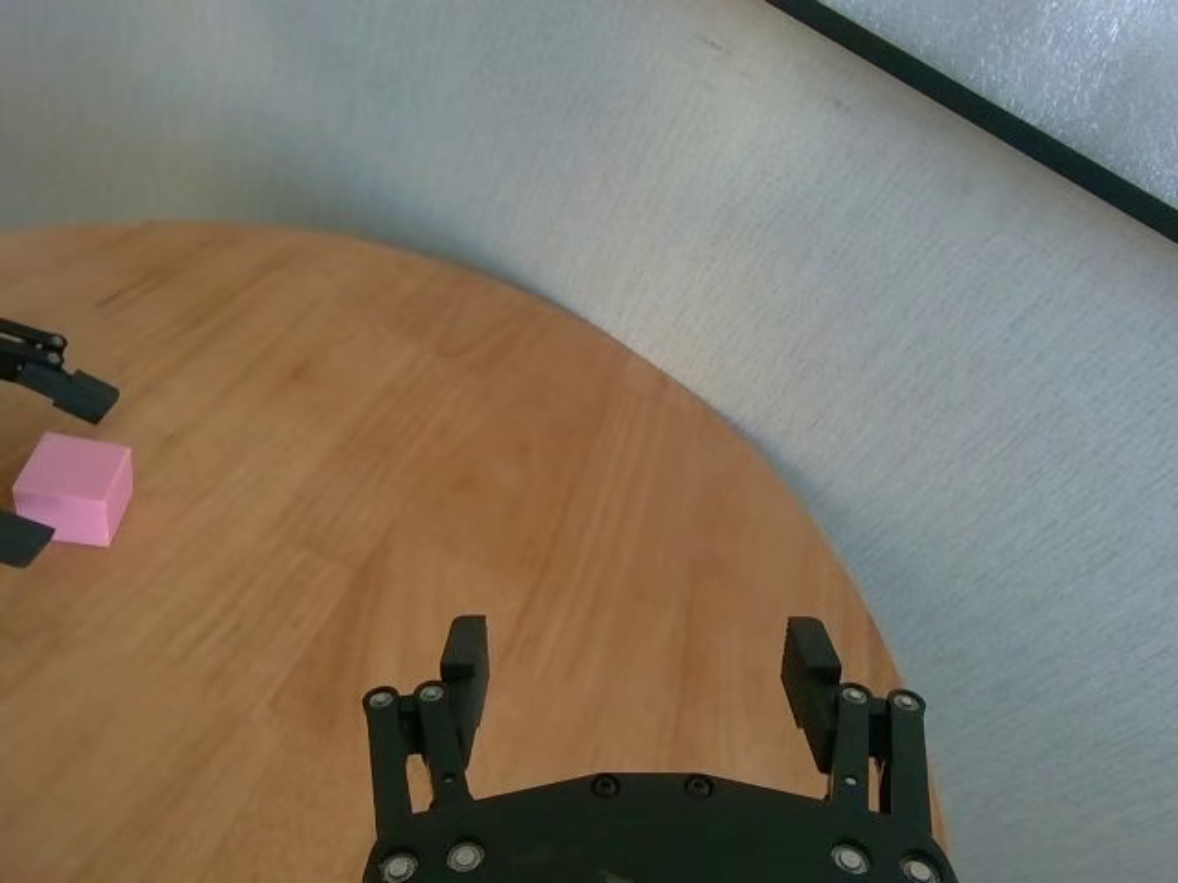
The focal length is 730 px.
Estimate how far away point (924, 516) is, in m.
0.496
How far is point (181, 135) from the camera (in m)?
0.621
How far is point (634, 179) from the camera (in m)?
0.481
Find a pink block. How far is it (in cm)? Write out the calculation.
Pixel: (70, 488)
Edges: (63, 541), (81, 438)
Size in the image = √((81 - 63)² + (541 - 438)²) = 105 px
Physical size ≈ 4.2 cm
Depth = focal length · physical size / size in the image = 730 · 4.2 / 105 = 29.2 cm
